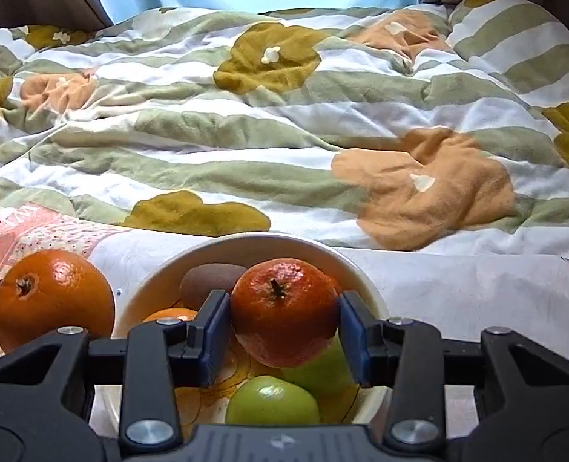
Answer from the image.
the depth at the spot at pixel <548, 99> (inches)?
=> 30.1 in.
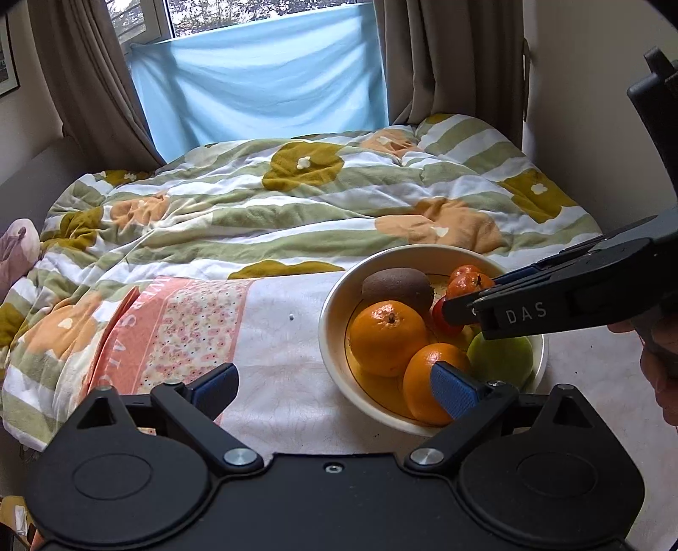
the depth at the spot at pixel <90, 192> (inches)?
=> 37.5 in.
